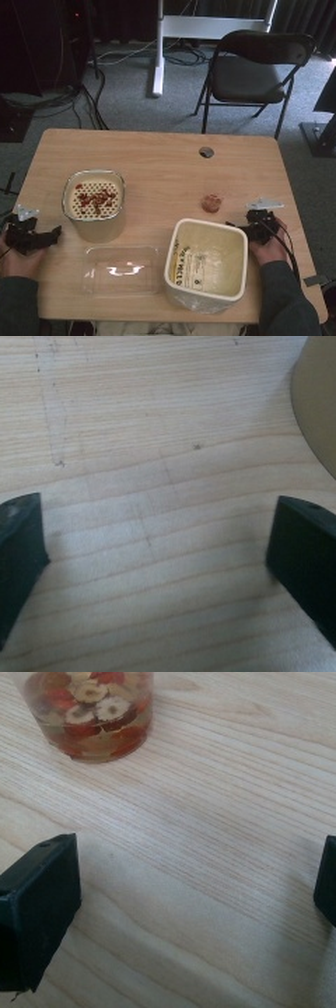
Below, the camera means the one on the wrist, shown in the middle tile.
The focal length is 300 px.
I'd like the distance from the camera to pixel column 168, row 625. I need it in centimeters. Roughly 10 centimeters
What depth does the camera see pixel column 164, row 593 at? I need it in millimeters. Roughly 100 millimeters
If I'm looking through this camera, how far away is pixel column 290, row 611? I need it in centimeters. Roughly 10 centimeters
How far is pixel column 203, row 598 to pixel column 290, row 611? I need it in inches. Roughly 1 inch
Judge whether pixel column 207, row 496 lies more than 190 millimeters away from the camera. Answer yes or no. No
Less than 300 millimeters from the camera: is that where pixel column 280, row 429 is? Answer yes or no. Yes
